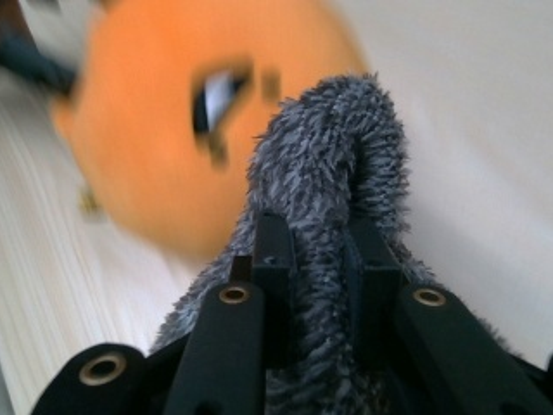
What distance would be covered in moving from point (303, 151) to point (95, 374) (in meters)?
0.07

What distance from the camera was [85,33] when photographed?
324 millimetres

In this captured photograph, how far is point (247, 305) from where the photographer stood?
0.07 m

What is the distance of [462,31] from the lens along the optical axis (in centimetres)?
23.0

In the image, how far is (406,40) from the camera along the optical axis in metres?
0.24

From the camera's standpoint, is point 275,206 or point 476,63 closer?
point 275,206

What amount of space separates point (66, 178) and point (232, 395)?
23.6cm

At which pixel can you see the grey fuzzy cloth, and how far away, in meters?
(330, 165), 0.097 meters

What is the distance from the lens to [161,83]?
14.7 centimetres

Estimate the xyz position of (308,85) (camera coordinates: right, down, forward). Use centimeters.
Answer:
(1.1, -4.2, 12.9)

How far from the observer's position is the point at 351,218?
9.6cm

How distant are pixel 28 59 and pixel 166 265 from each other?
0.361 feet

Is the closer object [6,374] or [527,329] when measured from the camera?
[527,329]

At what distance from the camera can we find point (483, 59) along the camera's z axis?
0.22 m

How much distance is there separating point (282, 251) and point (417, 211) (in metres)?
0.12

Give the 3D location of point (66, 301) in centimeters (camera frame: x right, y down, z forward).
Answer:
(-11.0, 4.9, 19.4)

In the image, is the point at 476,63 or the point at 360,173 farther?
the point at 476,63

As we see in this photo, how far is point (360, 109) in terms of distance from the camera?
0.11 m
